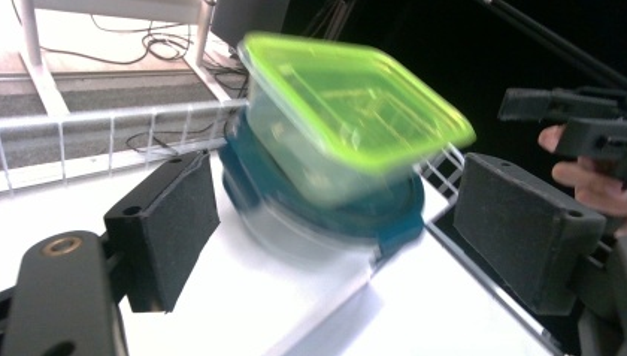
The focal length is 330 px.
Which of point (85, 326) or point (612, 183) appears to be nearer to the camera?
point (85, 326)

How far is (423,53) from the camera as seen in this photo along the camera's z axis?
1.230 meters

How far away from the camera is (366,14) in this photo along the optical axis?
1363 millimetres

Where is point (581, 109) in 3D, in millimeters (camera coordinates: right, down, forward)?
(211, -53, 252)

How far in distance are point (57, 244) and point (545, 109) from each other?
1.107 feet

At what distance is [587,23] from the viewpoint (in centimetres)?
92.8

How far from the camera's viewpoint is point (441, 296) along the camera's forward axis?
0.557 meters

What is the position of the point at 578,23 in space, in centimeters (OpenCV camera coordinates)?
(77.9, -45.4, 94.2)

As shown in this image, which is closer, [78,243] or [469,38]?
[78,243]

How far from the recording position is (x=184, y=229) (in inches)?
3.44

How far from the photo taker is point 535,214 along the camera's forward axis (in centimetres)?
7.8

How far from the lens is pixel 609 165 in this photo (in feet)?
0.824

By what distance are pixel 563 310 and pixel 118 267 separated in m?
0.104

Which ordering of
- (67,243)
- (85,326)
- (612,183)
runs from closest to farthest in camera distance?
(85,326) < (67,243) < (612,183)

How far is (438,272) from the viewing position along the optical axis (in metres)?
0.595

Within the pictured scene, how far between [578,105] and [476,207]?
9.30 inches

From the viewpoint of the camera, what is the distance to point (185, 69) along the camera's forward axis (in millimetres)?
1336

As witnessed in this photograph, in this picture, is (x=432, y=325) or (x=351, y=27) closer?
(x=432, y=325)

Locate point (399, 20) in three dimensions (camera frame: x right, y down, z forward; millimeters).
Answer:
(340, -622, 1273)

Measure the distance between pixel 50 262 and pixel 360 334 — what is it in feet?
1.465

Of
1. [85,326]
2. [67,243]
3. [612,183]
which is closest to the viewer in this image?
[85,326]

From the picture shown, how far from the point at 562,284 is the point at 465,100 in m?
1.211

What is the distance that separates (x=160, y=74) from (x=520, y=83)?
4.400 feet
